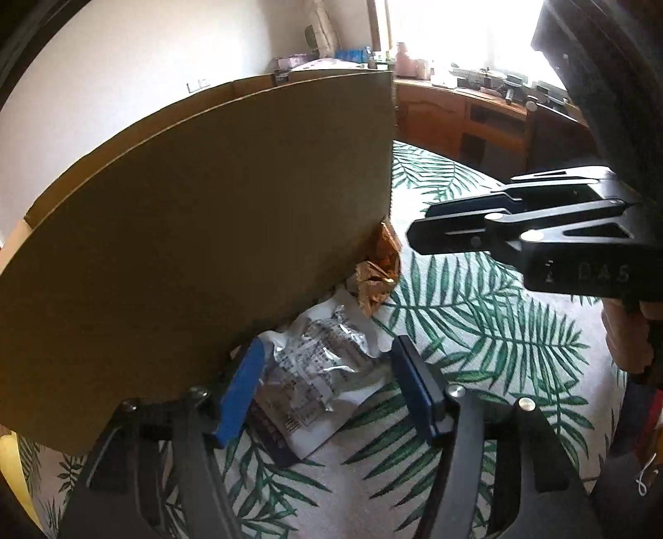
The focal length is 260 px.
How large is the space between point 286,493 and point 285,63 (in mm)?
2139

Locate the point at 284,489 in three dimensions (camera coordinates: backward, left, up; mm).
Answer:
(-93, 23, -108)

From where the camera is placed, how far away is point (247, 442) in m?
0.111

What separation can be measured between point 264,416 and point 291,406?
0.017 metres

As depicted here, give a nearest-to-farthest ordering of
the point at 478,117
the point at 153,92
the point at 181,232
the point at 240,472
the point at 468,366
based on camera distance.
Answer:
the point at 181,232, the point at 240,472, the point at 468,366, the point at 478,117, the point at 153,92

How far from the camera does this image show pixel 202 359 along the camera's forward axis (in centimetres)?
11.4

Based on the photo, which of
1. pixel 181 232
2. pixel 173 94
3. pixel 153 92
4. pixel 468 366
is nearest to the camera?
pixel 181 232

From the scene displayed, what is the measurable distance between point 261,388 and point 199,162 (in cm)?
10.4

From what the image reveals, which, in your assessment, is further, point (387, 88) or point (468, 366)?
point (468, 366)

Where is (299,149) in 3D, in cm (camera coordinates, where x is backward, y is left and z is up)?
(-8.4, 1.1, 4.6)

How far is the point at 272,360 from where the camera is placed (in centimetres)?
12.5

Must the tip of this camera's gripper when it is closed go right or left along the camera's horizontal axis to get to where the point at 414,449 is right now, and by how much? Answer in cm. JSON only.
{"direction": "right", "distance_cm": 4.3}

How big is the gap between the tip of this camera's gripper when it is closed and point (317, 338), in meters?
0.007

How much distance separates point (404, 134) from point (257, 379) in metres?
1.392

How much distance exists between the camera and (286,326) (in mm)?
148

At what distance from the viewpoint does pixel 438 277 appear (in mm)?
168

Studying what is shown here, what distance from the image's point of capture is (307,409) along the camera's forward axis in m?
0.112

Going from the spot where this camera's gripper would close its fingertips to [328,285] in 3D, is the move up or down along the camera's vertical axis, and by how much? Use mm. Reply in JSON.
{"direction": "up", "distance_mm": 29}

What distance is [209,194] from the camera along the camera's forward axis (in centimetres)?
7.2

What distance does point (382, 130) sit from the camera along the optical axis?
10.5cm

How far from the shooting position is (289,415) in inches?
4.30

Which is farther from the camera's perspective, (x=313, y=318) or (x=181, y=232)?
(x=313, y=318)

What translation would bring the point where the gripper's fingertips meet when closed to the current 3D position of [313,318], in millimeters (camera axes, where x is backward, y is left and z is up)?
(-12, 9, 11)

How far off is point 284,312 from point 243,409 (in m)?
0.064

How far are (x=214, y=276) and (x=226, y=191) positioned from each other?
3.5 centimetres

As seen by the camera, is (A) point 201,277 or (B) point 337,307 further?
(B) point 337,307

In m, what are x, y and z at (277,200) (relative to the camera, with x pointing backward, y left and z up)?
(-0.092, 0.020, 0.028)
